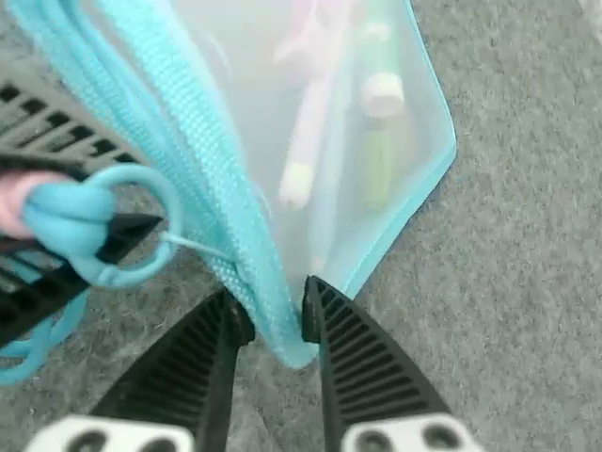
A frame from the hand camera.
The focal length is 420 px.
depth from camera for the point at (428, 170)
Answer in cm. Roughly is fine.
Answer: 24 centimetres
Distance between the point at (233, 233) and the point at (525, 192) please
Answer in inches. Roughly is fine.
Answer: 9 inches
